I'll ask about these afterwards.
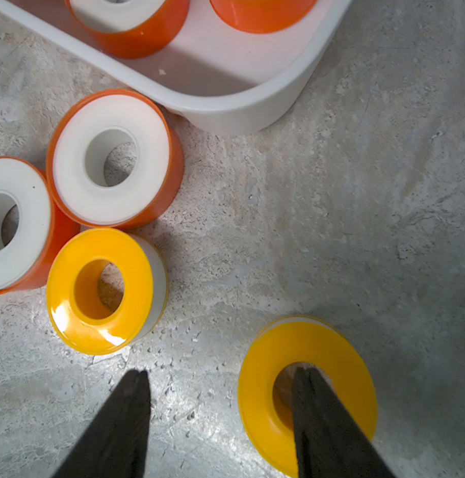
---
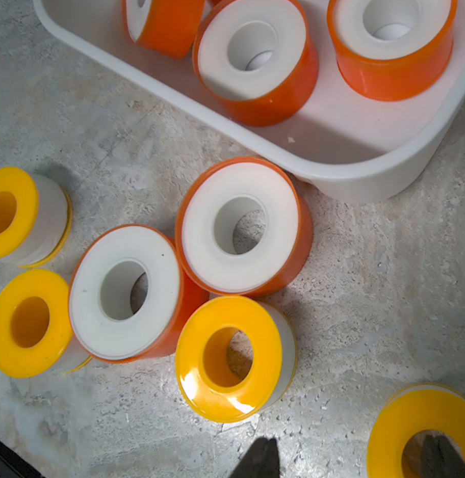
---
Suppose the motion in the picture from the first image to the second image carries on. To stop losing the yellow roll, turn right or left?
right
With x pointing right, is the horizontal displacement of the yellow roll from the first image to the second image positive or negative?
positive
